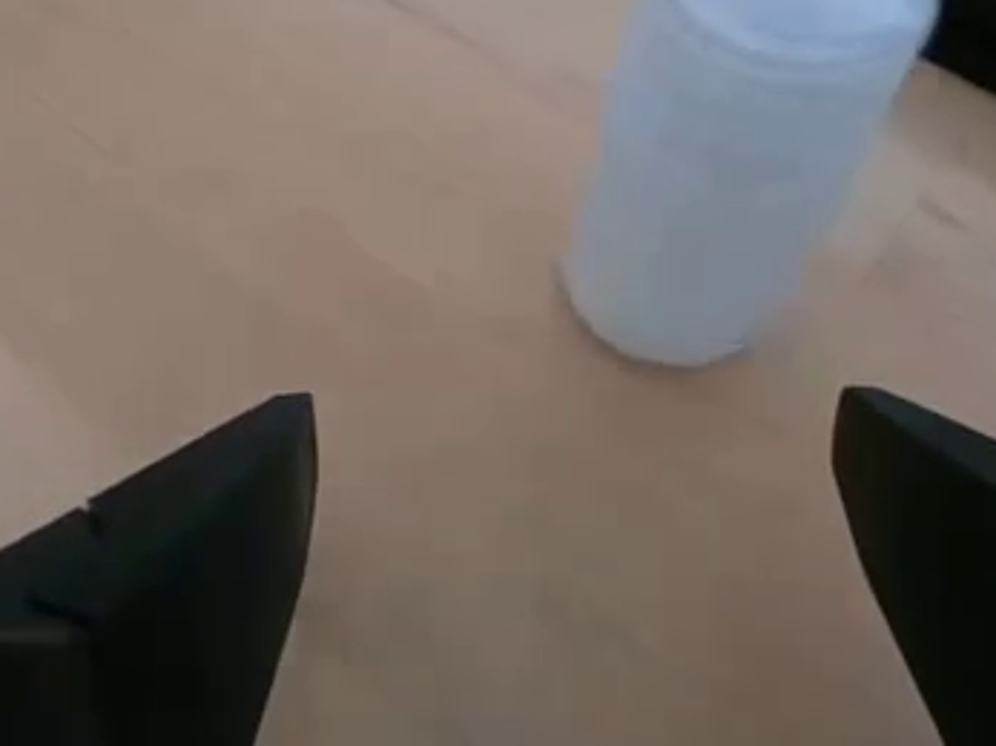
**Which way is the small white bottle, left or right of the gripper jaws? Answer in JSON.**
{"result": "right"}

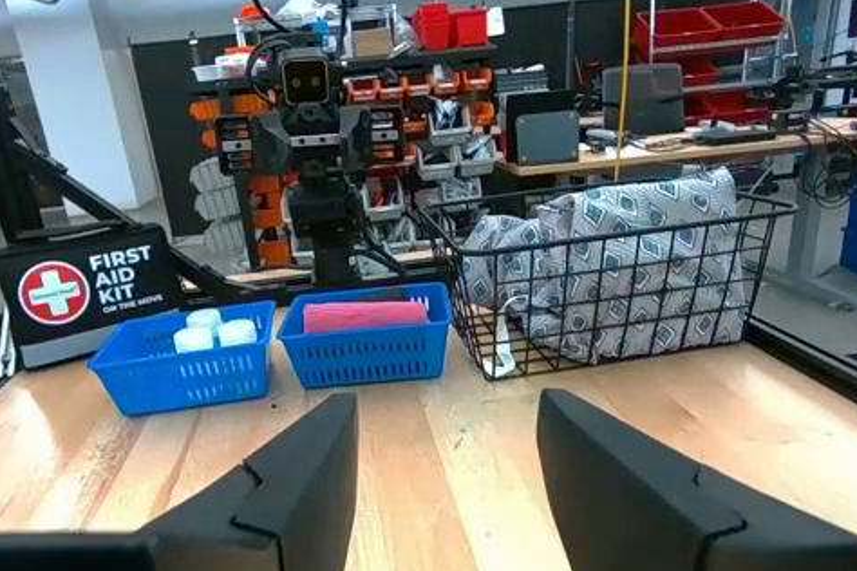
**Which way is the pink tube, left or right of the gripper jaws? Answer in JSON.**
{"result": "left"}

